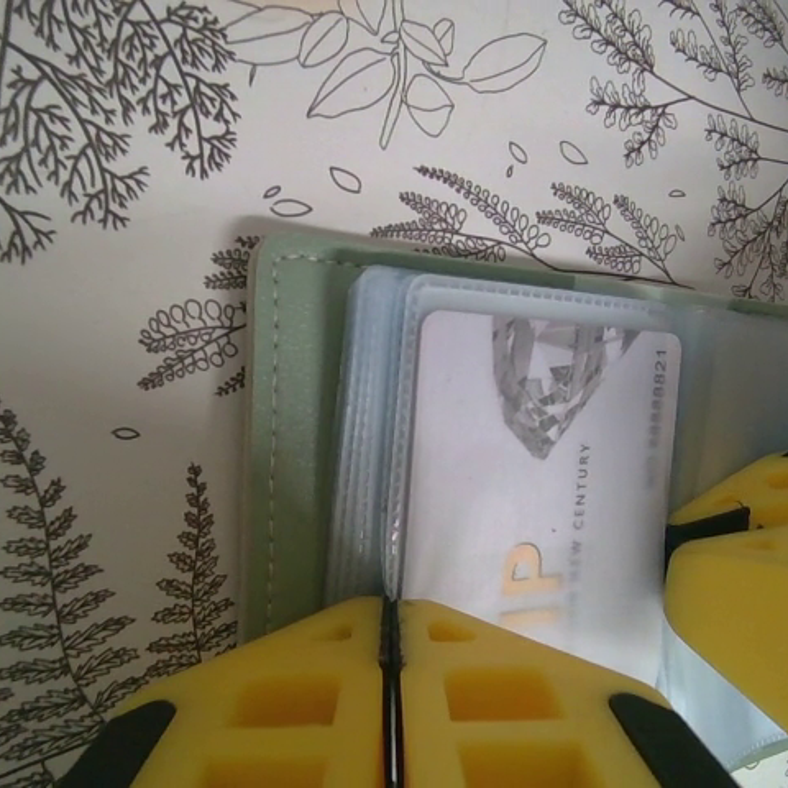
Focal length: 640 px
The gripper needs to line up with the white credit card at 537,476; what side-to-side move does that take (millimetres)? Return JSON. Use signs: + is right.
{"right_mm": 24}
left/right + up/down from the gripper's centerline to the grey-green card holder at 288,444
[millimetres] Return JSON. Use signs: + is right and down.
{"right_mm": -15, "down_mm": -25}
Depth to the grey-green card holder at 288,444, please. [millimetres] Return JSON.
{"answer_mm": 93}
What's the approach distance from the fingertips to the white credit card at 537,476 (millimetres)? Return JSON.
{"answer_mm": 18}
